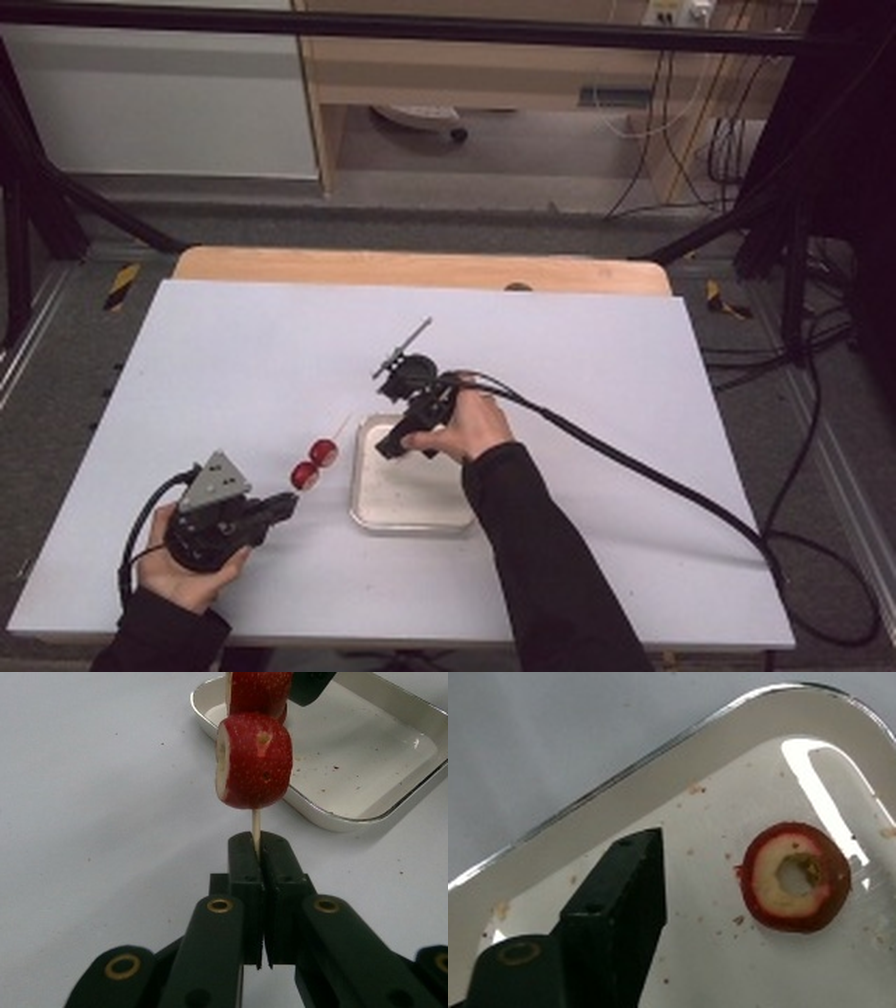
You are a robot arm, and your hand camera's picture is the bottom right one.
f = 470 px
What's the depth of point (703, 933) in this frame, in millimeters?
Maybe 136 millimeters.

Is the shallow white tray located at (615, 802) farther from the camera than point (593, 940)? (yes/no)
Yes

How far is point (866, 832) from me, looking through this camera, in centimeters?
12.6 centimeters from the camera.

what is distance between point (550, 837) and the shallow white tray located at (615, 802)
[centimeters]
Around 2.1 centimeters.

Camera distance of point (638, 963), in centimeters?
8.6 centimeters, roughly.

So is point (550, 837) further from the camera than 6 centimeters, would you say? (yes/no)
Yes

